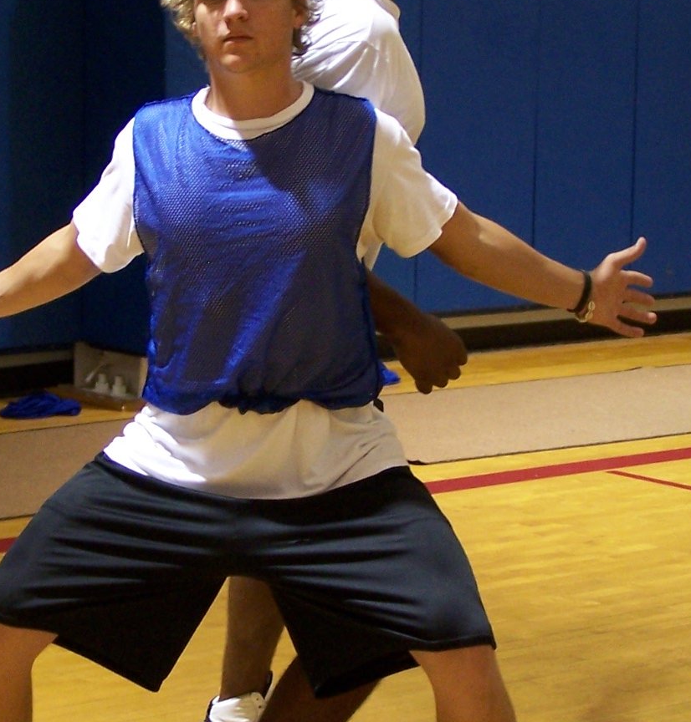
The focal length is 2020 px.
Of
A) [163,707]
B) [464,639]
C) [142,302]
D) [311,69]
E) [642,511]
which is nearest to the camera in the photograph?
[464,639]

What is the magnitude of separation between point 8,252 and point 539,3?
2.83 m

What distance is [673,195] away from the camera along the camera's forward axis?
32.2 ft

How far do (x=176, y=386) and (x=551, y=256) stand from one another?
22.1 feet

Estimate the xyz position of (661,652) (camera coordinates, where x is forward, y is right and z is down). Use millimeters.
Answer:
(4785, 741, 684)

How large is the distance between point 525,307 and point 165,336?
21.5 feet

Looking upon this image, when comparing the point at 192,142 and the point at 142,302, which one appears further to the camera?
the point at 142,302

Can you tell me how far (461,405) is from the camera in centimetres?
789

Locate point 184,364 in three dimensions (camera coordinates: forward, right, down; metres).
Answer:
(3.06, -0.24, 0.01)

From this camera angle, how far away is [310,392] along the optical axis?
307 centimetres

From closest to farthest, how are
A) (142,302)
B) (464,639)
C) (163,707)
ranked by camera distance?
(464,639)
(163,707)
(142,302)

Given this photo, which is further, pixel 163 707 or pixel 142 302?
pixel 142 302

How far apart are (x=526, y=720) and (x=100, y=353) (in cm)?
412

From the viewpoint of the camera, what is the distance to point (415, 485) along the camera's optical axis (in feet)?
10.3

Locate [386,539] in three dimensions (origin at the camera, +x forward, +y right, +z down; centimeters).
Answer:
(301, 6, 26)

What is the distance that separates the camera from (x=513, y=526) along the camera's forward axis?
5979 mm

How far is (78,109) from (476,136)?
1925 mm

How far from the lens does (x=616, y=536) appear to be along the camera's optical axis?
5914 millimetres

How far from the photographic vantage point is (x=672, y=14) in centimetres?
967

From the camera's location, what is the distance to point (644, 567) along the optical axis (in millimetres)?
5556

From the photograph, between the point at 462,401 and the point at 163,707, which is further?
the point at 462,401

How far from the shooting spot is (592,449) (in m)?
7.14

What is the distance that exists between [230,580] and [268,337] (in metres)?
1.04
